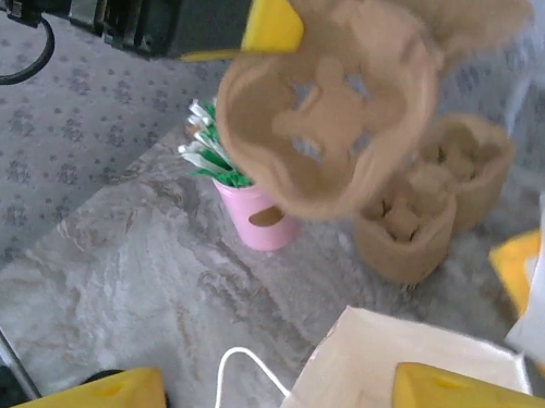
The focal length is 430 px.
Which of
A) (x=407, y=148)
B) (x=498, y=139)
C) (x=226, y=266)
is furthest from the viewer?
(x=226, y=266)

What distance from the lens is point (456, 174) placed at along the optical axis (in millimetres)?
547

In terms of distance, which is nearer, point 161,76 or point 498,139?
point 498,139

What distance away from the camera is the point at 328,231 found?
0.650 meters

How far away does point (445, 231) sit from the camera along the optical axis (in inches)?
18.75

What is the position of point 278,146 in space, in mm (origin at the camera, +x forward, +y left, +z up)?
(248, -3, 33)

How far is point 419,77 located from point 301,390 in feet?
0.667

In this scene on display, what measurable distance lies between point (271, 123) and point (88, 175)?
0.675 meters

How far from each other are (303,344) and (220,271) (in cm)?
17.1

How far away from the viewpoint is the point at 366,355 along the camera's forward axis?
14.74 inches

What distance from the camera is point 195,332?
0.594 m

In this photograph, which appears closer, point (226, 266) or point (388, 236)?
point (388, 236)

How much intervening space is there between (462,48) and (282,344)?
445 millimetres

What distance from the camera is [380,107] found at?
0.240 m

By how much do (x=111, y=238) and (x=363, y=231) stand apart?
449 millimetres

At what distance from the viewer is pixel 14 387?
1.901 ft

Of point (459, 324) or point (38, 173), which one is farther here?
point (38, 173)

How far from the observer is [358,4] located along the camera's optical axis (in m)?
0.220

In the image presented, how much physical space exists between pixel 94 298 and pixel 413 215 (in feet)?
1.617

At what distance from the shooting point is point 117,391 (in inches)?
3.03

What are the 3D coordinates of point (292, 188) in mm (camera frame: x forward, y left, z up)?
(227, -11, 8)

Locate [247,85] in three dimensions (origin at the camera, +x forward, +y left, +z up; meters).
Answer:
(0.238, 0.013, 0.065)

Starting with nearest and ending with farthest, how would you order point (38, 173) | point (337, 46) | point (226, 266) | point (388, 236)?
point (337, 46), point (388, 236), point (226, 266), point (38, 173)
